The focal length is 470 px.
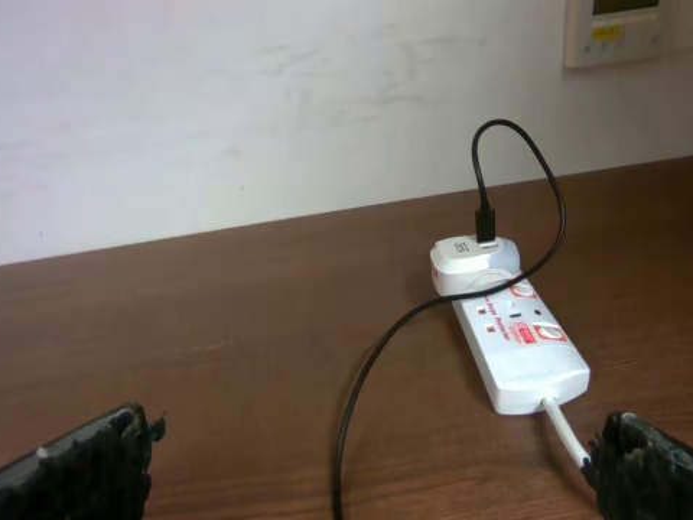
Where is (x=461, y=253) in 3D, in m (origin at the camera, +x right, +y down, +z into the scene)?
(0.092, -0.005, 0.370)

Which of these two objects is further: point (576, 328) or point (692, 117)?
point (692, 117)

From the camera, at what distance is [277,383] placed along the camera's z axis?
0.359 metres

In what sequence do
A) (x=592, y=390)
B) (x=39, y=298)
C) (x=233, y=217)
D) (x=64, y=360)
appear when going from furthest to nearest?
(x=233, y=217), (x=39, y=298), (x=64, y=360), (x=592, y=390)

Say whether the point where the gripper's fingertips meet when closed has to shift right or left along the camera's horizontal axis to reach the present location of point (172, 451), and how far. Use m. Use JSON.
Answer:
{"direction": "left", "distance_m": 0.121}

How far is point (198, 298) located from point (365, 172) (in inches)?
10.32

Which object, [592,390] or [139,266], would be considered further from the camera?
[139,266]

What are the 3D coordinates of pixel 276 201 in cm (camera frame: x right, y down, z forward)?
(-9.0, -7.6, 62.0)

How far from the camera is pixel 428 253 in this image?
1.628ft

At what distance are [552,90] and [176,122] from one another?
0.460m

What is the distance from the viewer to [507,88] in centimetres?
56.6

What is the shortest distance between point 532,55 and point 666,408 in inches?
17.08

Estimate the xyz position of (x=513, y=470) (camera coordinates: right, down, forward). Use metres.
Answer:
(0.097, 0.121, 0.264)

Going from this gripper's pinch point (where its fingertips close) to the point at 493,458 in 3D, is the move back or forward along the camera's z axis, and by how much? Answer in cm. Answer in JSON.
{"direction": "forward", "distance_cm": 17.8}

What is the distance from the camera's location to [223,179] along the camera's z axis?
601mm

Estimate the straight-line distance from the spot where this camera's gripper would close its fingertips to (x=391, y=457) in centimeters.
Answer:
21.1

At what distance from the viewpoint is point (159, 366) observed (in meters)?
0.399

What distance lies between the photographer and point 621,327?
0.351 metres

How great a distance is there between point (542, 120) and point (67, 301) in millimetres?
601

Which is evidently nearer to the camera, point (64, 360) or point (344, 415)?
point (344, 415)

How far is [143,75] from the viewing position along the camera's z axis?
1.764 ft

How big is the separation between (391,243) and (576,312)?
21.6 cm

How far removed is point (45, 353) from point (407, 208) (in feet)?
1.362

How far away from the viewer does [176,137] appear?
572 millimetres

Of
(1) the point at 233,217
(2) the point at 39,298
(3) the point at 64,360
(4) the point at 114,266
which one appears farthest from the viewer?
(1) the point at 233,217

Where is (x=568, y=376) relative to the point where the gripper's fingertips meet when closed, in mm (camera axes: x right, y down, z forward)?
(134, 39, 193)

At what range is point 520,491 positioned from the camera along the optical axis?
0.827 ft
